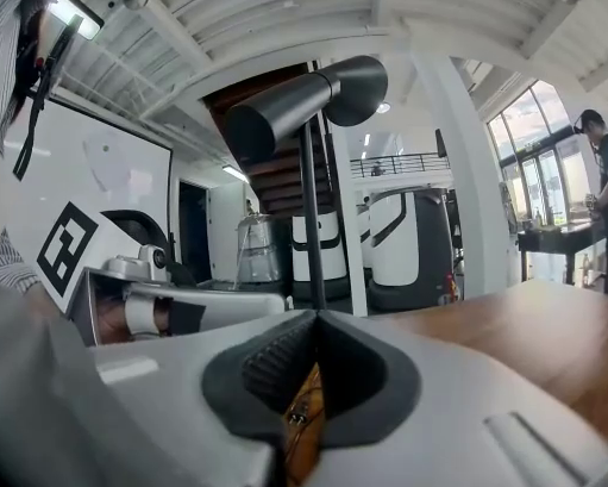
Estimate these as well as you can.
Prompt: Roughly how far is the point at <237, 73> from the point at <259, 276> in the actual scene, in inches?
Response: It comes to 92.1 in.

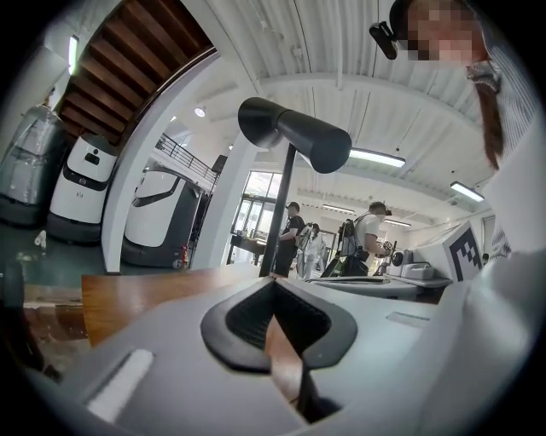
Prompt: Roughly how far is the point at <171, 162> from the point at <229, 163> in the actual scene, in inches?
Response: It comes to 199.1 in.

